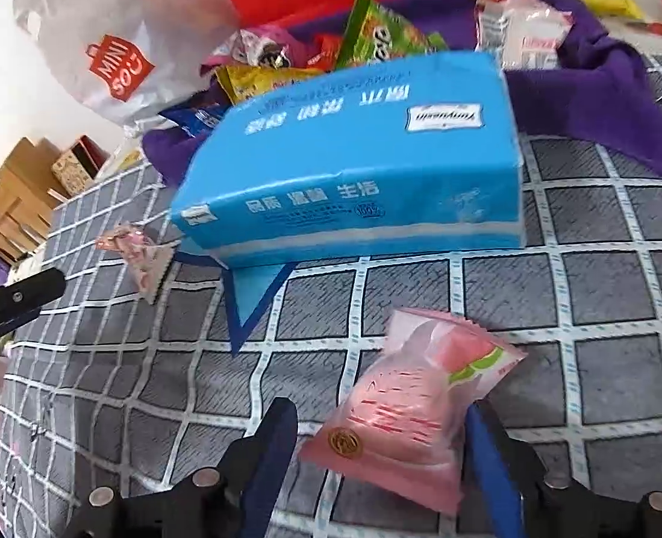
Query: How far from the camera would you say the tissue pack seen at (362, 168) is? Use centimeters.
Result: Approximately 12.5 cm
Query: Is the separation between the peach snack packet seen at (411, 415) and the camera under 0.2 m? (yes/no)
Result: Yes
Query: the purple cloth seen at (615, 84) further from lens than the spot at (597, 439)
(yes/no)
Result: Yes
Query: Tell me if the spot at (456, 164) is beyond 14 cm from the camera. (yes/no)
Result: No
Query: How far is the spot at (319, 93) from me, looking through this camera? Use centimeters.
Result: Approximately 16.0 cm
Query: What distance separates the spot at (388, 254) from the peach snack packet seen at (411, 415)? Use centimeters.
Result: Approximately 8.5 cm
